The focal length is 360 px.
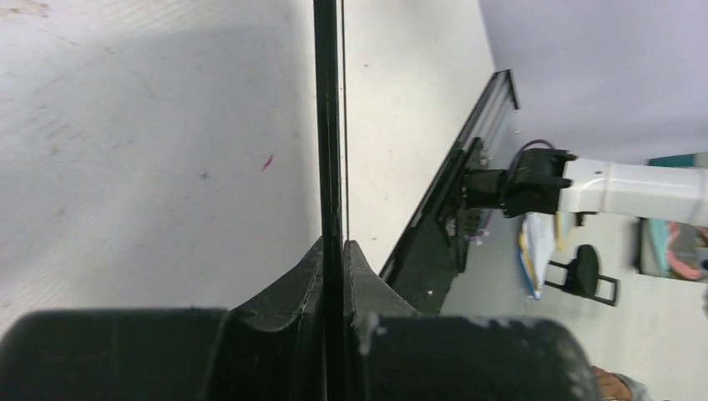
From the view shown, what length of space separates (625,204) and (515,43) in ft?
1.252

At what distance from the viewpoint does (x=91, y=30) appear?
206 mm

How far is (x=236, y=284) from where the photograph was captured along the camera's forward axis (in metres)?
0.284

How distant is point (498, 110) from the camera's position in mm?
695

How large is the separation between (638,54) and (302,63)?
0.595 meters

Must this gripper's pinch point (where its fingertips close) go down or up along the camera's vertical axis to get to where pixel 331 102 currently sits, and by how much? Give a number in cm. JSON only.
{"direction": "up", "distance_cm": 4.4}

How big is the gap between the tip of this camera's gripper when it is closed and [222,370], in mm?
116

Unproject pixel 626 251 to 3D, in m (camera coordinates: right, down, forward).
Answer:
(1.842, 0.307, 2.395)

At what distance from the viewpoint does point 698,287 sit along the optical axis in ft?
6.950

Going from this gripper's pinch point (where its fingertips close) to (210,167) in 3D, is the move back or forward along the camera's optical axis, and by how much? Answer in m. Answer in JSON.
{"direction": "forward", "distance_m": 0.114}

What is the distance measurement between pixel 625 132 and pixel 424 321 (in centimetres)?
85.4

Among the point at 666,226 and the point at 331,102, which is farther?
the point at 666,226

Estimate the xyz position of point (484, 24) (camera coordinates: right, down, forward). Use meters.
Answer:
(0.246, -0.334, 0.665)

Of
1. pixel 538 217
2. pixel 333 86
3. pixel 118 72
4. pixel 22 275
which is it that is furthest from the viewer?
pixel 538 217

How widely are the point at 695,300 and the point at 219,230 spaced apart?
2836mm

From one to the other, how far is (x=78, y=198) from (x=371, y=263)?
0.287m

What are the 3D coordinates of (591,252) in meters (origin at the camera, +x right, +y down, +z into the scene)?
(1.394, 0.276, 2.081)

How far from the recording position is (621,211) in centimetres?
44.6

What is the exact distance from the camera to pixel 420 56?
477 millimetres

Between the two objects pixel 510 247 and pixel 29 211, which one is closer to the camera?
pixel 29 211

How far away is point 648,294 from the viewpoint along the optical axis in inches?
87.18

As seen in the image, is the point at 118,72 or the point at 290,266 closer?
the point at 118,72

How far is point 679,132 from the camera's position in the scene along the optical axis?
0.647 meters

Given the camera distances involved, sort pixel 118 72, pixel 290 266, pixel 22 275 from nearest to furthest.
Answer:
pixel 22 275 → pixel 118 72 → pixel 290 266

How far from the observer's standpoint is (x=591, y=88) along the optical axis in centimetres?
66.3

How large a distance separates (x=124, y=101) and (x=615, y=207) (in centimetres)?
52.5

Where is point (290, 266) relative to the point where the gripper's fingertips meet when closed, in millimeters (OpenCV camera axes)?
(-50, 38, 175)
